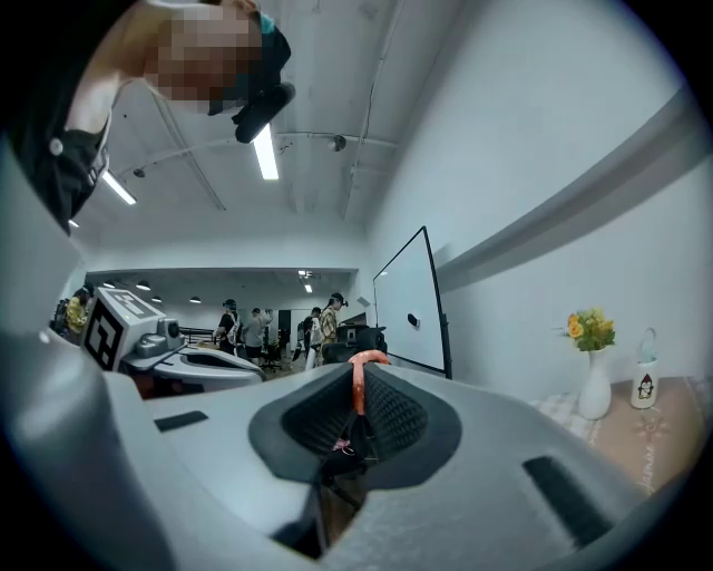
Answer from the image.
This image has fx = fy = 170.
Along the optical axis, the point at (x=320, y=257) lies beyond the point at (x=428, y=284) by 6.2 feet.
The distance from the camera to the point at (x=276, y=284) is 16.3 feet.
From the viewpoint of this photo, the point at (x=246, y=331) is 10.8 feet away.
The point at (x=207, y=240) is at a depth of 8.1 feet.
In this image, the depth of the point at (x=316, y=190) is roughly 8.3 feet.
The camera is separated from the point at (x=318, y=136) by 4.8 feet.
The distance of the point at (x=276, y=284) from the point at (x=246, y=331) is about 6.4 feet.
